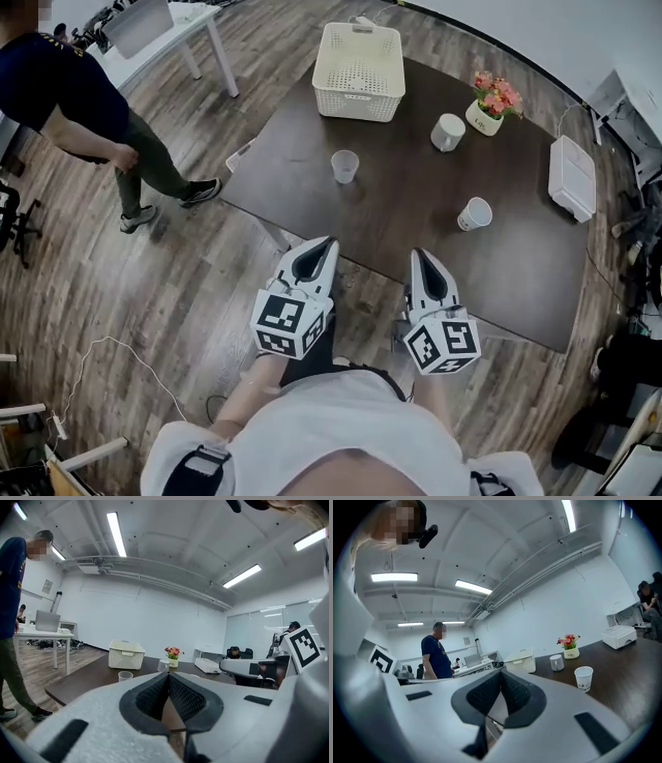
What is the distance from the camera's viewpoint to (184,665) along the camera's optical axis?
2.916ft

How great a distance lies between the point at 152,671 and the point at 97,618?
320.6 cm

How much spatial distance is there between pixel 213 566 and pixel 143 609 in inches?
117.22

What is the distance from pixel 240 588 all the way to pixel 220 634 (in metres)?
2.154

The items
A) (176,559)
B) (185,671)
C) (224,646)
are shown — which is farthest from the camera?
(224,646)

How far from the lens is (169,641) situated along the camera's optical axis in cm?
304.2

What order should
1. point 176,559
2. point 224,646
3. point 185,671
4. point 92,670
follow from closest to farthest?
point 92,670
point 185,671
point 176,559
point 224,646

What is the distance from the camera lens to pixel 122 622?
2.803 metres

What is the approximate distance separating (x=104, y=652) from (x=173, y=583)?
3299 mm

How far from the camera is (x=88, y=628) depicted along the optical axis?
2573 mm

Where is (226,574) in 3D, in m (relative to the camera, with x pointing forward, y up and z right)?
(2.160, 1.931, 2.081)

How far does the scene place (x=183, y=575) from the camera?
2.953 m

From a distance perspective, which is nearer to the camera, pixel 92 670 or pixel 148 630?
pixel 92 670

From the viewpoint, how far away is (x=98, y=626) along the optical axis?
2655mm

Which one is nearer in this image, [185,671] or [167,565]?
[185,671]

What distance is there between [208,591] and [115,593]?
12.001ft

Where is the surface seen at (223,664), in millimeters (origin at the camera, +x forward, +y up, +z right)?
(137, -63, 112)

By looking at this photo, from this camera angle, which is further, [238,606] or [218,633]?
[218,633]

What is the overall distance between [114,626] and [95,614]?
3.019 ft

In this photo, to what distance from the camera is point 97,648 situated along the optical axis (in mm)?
2629

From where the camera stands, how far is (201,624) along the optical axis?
3.251 meters

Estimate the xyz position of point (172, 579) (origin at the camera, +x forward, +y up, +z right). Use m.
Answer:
(2.912, 1.956, 0.278)

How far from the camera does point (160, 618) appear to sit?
3016 mm
